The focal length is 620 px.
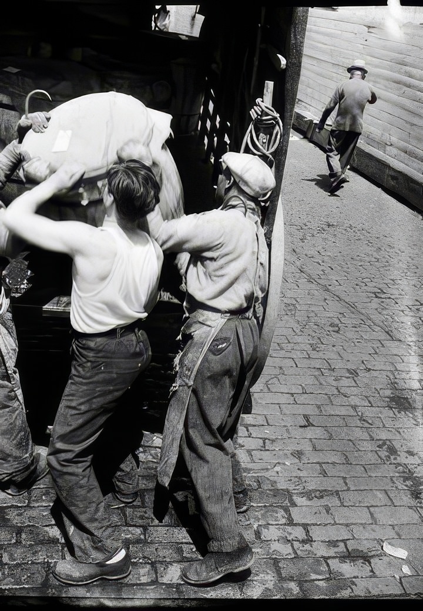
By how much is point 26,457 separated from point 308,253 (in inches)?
207

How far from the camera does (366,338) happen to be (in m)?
6.39

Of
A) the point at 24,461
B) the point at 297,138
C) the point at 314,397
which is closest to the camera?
the point at 24,461

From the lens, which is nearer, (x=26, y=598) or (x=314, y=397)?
(x=26, y=598)

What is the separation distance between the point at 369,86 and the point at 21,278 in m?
8.68

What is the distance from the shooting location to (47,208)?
3.70 metres

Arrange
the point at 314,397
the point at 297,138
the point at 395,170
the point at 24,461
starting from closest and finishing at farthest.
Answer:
the point at 24,461 → the point at 314,397 → the point at 395,170 → the point at 297,138

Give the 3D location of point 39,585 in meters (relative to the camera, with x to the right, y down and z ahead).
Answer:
(-0.95, 1.54, 3.44)

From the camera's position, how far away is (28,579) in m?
3.46

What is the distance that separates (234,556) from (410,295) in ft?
15.4

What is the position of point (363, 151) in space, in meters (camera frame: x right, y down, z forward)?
(2.87, -2.90, 11.79)

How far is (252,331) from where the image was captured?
3564 mm

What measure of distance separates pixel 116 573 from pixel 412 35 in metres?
9.55

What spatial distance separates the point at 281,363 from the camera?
5.78m

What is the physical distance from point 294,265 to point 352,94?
13.4 feet

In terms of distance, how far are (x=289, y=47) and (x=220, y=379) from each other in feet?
6.08

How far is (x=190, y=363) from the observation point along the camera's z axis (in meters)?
3.46

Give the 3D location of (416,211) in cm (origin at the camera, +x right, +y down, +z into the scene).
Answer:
(337, -155, 1028)

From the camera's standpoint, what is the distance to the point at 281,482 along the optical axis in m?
4.35

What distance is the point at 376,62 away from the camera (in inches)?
437

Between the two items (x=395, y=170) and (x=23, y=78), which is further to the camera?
(x=395, y=170)

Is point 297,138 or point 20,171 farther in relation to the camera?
point 297,138

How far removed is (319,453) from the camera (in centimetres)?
467
